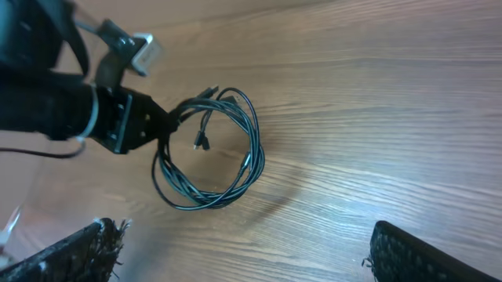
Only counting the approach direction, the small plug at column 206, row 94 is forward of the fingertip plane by 297 millimeters.
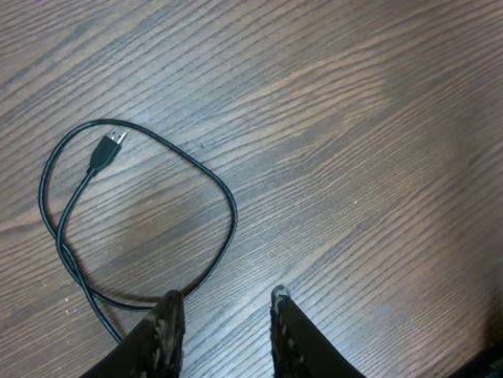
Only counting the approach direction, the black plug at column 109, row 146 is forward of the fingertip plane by 210 millimeters.
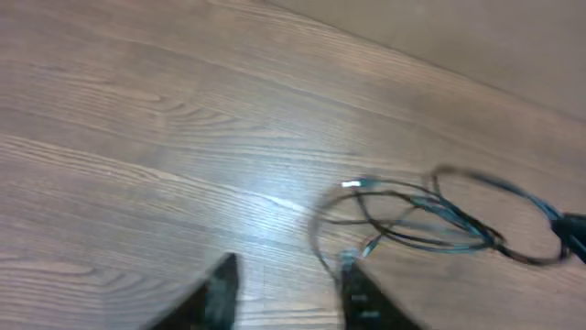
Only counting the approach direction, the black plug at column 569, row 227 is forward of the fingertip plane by 138 millimeters.
